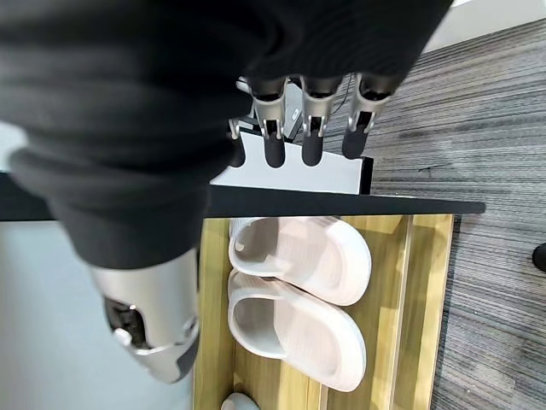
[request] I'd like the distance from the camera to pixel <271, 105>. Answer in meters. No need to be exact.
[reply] 0.13 meters.
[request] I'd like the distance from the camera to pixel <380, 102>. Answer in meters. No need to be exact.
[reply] 0.13 meters.
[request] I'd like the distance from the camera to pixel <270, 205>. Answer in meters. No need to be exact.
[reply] 0.21 meters.
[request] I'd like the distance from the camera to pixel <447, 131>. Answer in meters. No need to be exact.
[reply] 0.57 meters.
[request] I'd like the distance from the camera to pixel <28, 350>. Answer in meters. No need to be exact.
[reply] 0.31 meters.
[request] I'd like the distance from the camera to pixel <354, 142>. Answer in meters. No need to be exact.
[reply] 0.18 meters.
